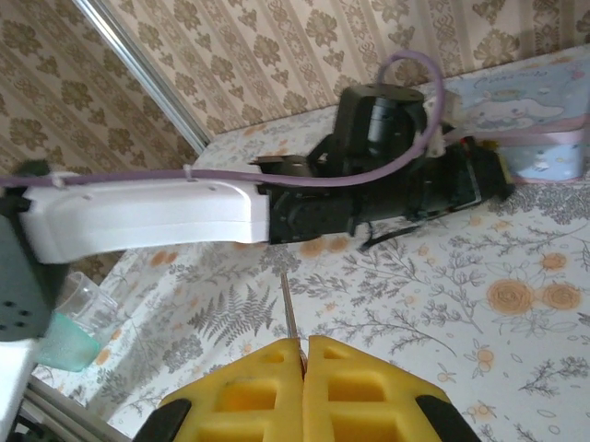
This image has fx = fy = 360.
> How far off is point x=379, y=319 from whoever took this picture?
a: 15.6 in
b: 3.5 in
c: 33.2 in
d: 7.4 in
a
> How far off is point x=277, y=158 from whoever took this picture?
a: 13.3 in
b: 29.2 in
a
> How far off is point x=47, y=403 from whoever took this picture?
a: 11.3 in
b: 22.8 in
b
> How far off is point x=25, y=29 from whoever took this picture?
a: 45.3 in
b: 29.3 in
b
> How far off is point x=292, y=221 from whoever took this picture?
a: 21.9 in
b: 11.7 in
b
